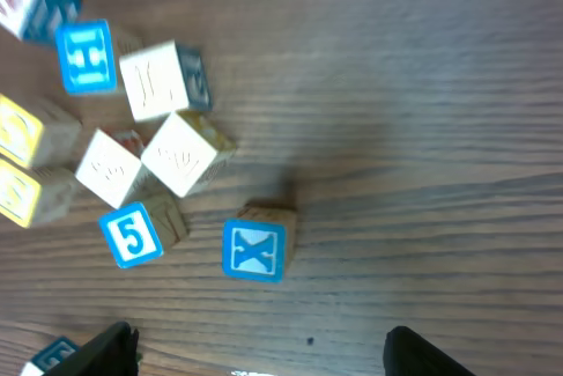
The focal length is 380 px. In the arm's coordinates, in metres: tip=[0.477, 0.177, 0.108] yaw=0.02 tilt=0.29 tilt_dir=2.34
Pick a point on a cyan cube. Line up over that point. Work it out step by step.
Cyan cube: at (261, 231)
Spot straight below the gripper: (312, 226)
Offset right in the image: about -0.021 m
Offset up in the image: about 0.004 m
Image right, in the arm's axes = (cos(yaw), sin(yaw)) = (cos(0.02), sin(0.02)) = (1.000, 0.020)
Image up, in the arm's axes = (-sin(yaw), cos(yaw)) = (-0.020, 1.000)
Move = offset right * image right + offset up * image up = -0.021 * (1.000, 0.020) + 0.004 * (-0.020, 1.000) = (-0.021, 0.004) m
New position = tip + move = (0.477, 0.177) + (-0.021, 0.004) = (0.456, 0.181) m
Length of the move = sqrt((-0.021)^2 + 0.004^2) = 0.021 m
Lined up before moving (within 0.02 m)? 0.021 >= 0.02, so no
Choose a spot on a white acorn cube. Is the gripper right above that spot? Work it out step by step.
White acorn cube: at (163, 73)
Spot straight below the gripper: (312, 226)
Offset right in the image: about -0.068 m
Offset up in the image: about 0.077 m
Image right, in the arm's axes = (cos(yaw), sin(yaw)) = (cos(0.02), sin(0.02)) = (1.000, 0.020)
Image up, in the arm's axes = (-sin(yaw), cos(yaw)) = (-0.020, 1.000)
Move = offset right * image right + offset up * image up = -0.068 * (1.000, 0.020) + 0.077 * (-0.020, 1.000) = (-0.070, 0.076) m
New position = tip + move = (0.477, 0.177) + (-0.070, 0.076) = (0.407, 0.253) m
Length of the move = sqrt((-0.070)^2 + 0.076^2) = 0.103 m
Lined up (within 0.02 m)? 0.103 >= 0.02, so no
